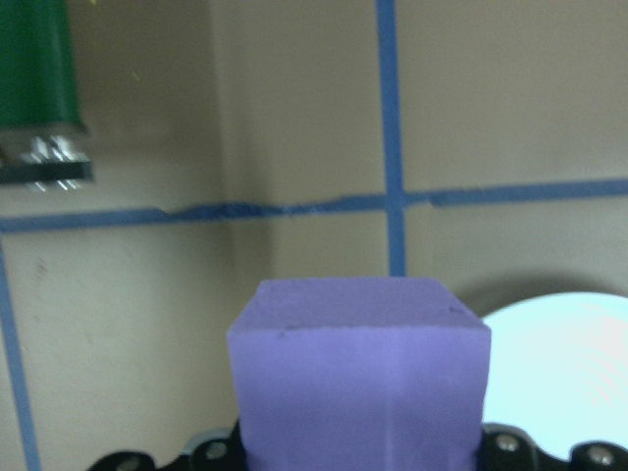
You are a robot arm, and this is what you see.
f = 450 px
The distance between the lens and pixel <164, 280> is 274 mm.
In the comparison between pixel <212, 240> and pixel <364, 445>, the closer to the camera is pixel <364, 445>.
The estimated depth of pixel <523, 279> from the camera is 261 mm.
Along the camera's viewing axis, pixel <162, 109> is 257 mm out.
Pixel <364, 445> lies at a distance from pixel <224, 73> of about 210 mm.
